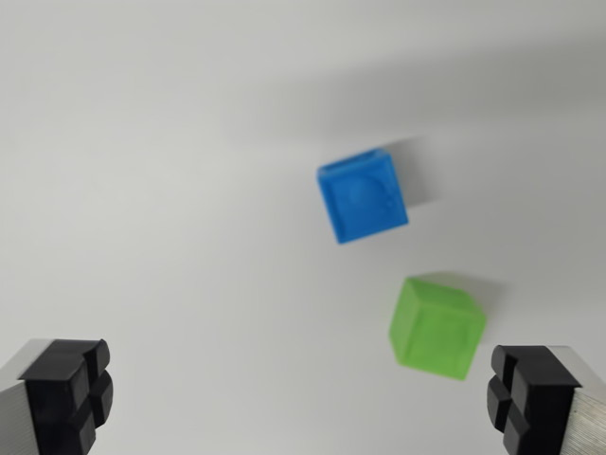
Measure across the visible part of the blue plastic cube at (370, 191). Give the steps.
Actual size ~ 5.5 cm
Edge pixels: (326, 206), (398, 183)
Apparent size = sqrt((398 - 326)**2 + (206 - 183)**2) = 76 px
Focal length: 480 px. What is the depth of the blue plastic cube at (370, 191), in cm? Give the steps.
Depth = focal length * actual size / apparent size = 480 * 5.5 / 76 = 34.7 cm
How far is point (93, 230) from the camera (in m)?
0.409
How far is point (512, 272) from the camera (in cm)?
41.0
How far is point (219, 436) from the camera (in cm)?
45.2
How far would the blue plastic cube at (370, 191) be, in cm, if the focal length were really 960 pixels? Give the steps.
Depth = focal length * actual size / apparent size = 960 * 5.5 / 76 = 69.5 cm
